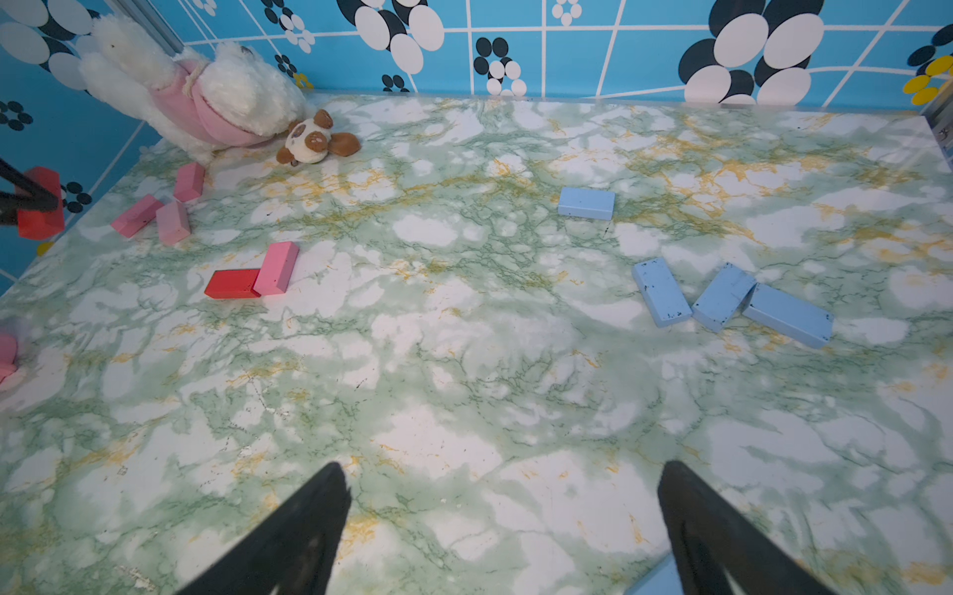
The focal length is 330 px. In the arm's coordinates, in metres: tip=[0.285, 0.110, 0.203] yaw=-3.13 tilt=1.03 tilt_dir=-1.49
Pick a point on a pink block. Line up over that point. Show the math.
Pink block: at (283, 253)
Going straight down, the gripper lands at: (520, 503)
Error right in the picture ≈ -0.273 m
Error up in the picture ≈ 0.234 m
Picture right, in the arm's axes = (cos(yaw), sin(yaw)) = (cos(-3.13), sin(-3.13)) = (-1.000, -0.012)
Picture up, in the arm's axes = (-sin(yaw), cos(yaw)) = (0.012, -1.000)
Move = error right * picture right + error up * picture up = -0.273 * (-1.000, -0.012) + 0.234 * (0.012, -1.000) = (0.276, -0.231) m
New position = tip + move = (0.285, 0.110) + (0.276, -0.231) = (0.561, -0.121) m
Distance to move = sqrt(0.276^2 + (-0.231)^2) = 0.360 m
Lined up before the move (within 0.02 m)? 0.360 >= 0.02, so no
